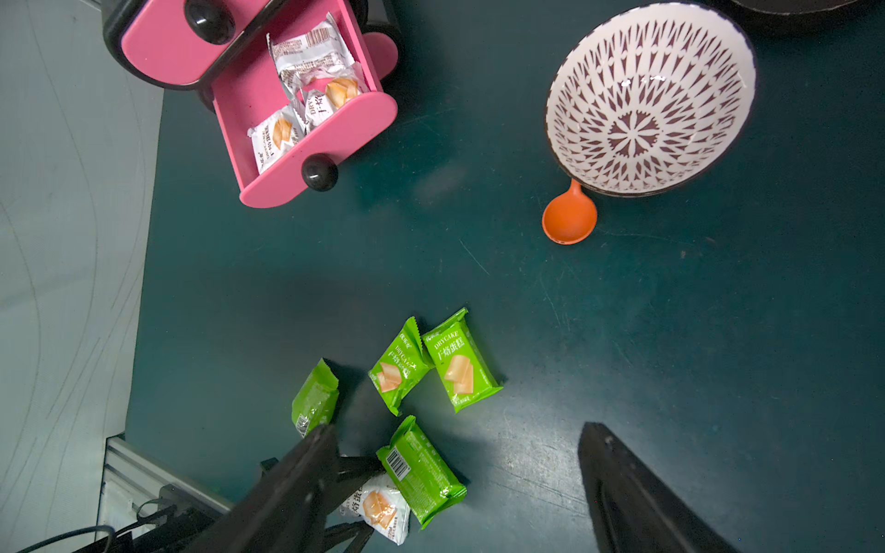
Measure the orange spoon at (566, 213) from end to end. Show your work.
Real size: about 4.0 cm
Endpoints: (552, 199), (588, 234)
Size in pixels = sqrt((588 - 552)^2 + (234 - 199)^2) = 50 px
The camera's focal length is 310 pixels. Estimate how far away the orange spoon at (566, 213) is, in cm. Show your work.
Depth = focal length * real size / size in pixels = 310 * 4.0 / 50 = 24.8 cm
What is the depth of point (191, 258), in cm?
50.0
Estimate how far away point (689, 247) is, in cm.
23.0
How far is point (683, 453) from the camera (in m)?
0.22
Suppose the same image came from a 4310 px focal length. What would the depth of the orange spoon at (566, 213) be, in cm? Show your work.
Depth = focal length * real size / size in pixels = 4310 * 4.0 / 50 = 344.8 cm
